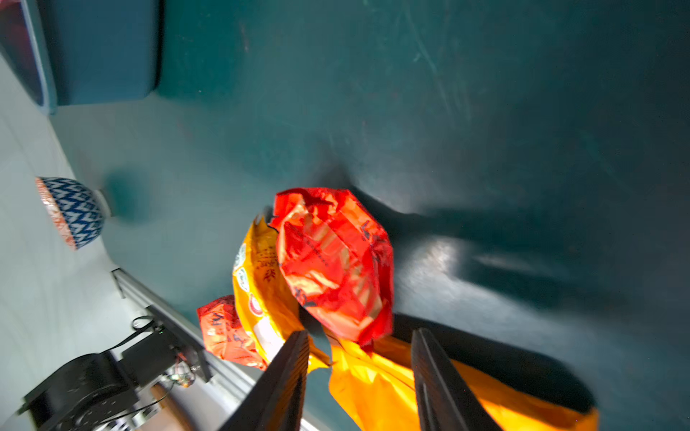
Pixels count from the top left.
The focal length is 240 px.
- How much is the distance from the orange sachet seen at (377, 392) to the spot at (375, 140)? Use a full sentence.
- The distance from the orange sachet seen at (377, 392) to the spot at (375, 140) is 12.7 centimeters.
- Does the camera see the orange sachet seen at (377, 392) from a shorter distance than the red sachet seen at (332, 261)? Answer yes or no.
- No.
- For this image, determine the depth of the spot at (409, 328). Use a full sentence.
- The range from the camera to the spot at (409, 328) is 13.7 centimeters.
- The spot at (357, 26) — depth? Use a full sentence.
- In camera coordinates, the spot at (357, 26) has a depth of 10.7 centimeters.
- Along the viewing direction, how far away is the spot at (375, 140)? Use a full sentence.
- The spot at (375, 140) sits 11.7 centimeters from the camera.
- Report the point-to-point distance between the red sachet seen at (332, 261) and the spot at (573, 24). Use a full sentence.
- The spot at (573, 24) lies at a distance from the red sachet seen at (332, 261) of about 10.8 centimeters.
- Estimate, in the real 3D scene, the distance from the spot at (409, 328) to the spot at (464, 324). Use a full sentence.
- The 3D distance between the spot at (409, 328) and the spot at (464, 324) comes to 3.1 centimeters.
